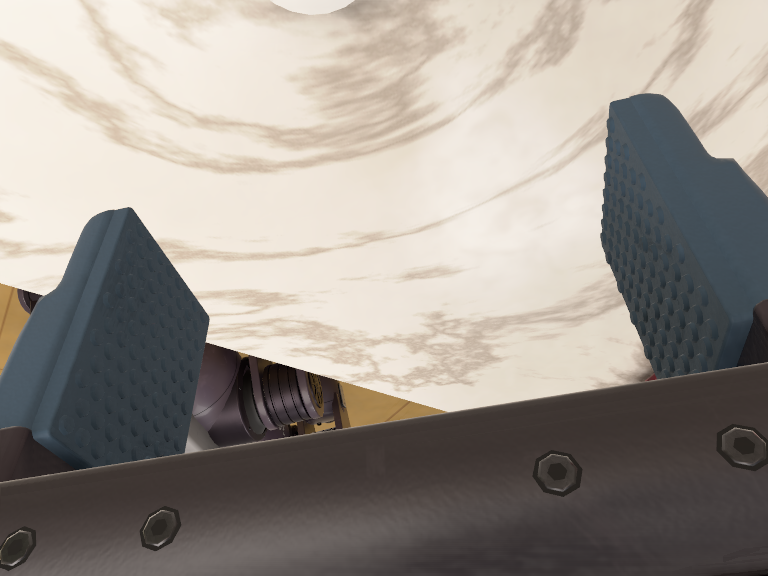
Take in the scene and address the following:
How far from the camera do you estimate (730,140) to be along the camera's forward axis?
35.7 centimetres

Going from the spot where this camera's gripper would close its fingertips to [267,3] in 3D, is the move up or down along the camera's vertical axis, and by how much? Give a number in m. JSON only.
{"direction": "up", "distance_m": 0.119}

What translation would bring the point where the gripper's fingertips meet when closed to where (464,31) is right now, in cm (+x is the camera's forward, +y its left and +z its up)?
(16.6, -4.1, 11.3)

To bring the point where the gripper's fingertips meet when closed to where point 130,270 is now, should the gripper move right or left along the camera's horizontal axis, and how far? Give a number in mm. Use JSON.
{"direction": "left", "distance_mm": 49}

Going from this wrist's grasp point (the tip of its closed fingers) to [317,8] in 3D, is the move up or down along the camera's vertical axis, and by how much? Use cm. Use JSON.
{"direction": "up", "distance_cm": 10.6}

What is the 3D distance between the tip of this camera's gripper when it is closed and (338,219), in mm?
255

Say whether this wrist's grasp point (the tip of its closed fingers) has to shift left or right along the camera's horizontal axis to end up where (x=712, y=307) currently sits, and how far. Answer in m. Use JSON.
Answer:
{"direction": "right", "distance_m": 0.045}

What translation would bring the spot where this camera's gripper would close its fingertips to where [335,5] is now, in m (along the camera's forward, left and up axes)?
(0.127, 0.020, 0.107)

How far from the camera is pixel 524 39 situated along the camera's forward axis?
30.2cm

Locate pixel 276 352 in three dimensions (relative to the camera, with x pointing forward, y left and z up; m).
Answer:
(0.482, 0.086, -0.052)

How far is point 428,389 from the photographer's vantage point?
1.766 ft

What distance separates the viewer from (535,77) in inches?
12.52

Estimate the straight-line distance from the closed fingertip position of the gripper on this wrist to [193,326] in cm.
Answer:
5.0

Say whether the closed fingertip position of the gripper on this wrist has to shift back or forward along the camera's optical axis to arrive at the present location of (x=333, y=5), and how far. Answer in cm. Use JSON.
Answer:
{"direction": "forward", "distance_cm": 12.7}

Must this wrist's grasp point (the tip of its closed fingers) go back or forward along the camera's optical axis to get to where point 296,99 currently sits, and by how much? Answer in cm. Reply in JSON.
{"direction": "forward", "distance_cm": 18.8}

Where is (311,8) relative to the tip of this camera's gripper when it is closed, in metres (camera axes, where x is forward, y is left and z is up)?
(0.127, 0.030, 0.106)

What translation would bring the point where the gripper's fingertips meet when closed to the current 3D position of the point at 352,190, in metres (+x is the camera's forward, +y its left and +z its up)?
(0.235, 0.018, 0.046)

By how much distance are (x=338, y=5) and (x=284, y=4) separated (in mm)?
23
